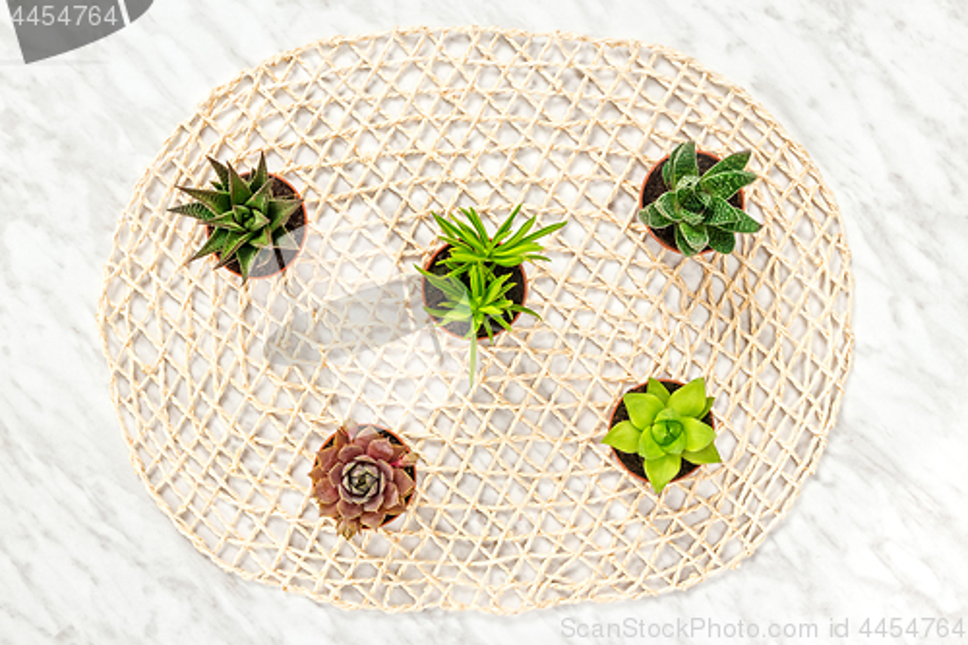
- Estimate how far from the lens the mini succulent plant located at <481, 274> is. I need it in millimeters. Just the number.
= 354
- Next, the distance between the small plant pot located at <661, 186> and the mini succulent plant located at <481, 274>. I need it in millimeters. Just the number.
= 123
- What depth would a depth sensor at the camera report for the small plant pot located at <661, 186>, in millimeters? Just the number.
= 400
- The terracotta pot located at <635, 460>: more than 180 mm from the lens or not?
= yes
